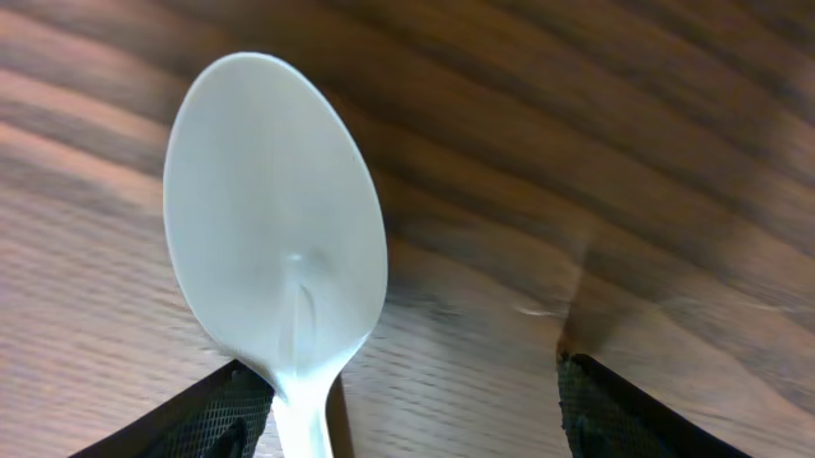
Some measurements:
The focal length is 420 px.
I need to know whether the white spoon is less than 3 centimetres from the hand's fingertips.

Nope.

